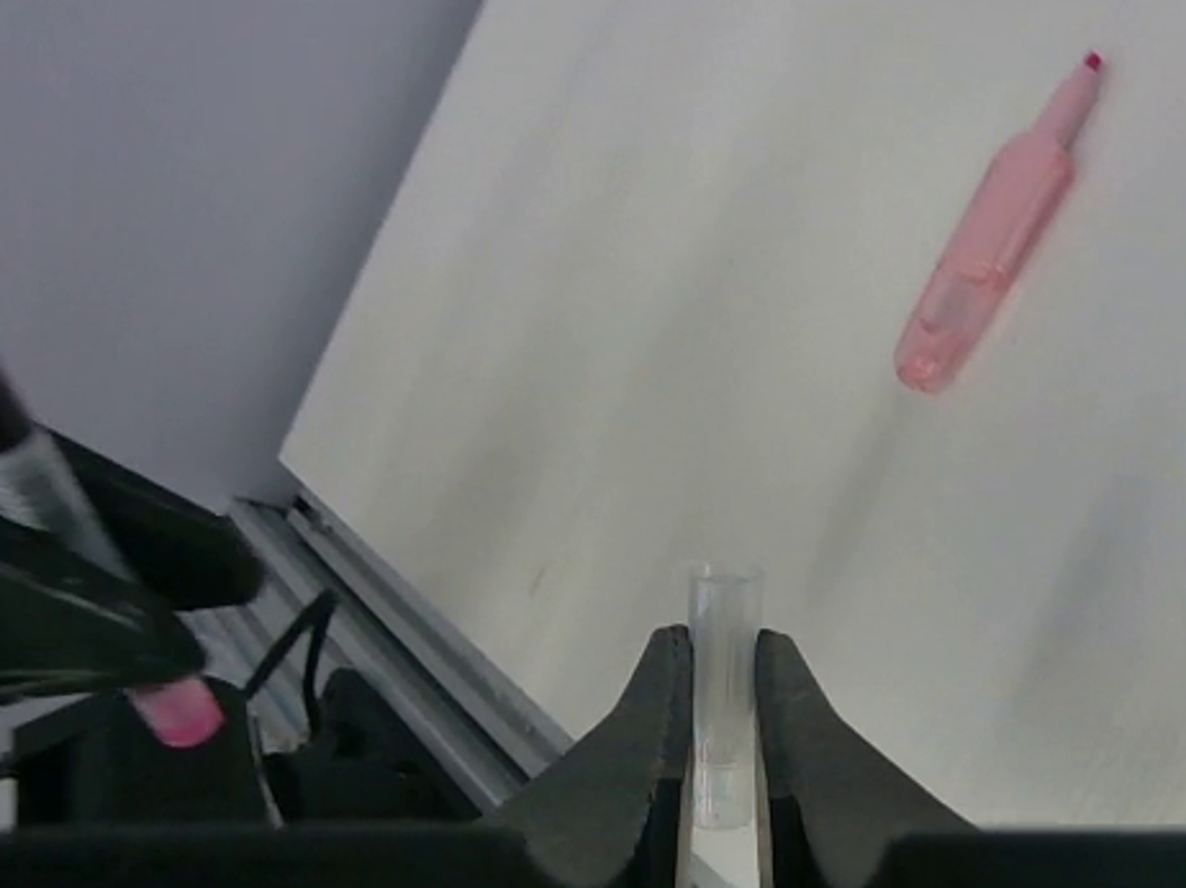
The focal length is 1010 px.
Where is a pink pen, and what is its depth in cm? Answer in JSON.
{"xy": [1022, 188], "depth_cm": 31.5}
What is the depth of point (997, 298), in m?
0.32
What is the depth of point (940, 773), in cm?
29.4
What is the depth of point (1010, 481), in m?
0.30
